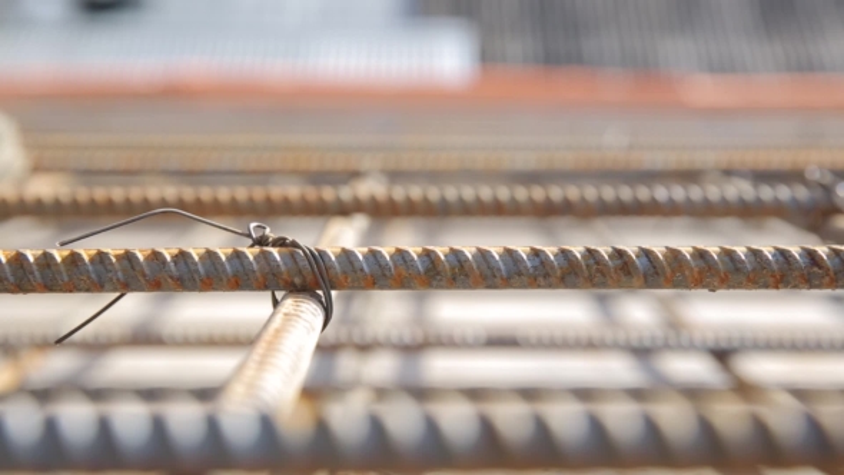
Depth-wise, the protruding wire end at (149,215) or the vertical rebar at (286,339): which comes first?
the vertical rebar
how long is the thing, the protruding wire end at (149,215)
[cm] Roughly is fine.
7 cm
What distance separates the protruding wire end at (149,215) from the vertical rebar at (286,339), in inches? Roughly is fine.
3 in
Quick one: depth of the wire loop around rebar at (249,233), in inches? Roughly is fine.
16 in
